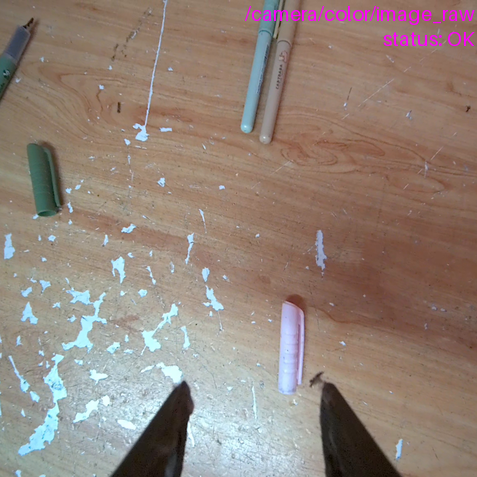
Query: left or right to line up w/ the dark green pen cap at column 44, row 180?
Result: Left.
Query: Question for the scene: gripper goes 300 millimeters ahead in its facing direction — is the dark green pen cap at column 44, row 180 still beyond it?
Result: No.
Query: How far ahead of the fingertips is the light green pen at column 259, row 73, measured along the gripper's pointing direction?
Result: 200 millimeters.
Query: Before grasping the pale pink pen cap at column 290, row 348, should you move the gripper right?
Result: Yes.
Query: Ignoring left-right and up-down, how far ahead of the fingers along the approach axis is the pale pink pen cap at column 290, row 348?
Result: 82 millimeters.
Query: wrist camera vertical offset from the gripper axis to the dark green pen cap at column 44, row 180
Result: Up 26 millimeters.
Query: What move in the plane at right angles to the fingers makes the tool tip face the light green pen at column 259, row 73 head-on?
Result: Right 7 millimeters, up 99 millimeters.
